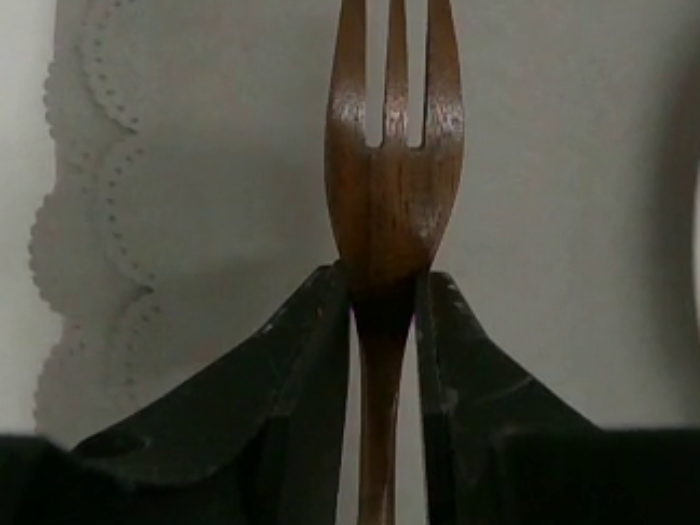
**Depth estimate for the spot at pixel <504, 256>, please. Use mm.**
Roughly 186 mm.

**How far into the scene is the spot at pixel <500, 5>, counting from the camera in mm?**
Roughly 180 mm.

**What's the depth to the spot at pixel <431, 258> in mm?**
Roughly 146 mm.

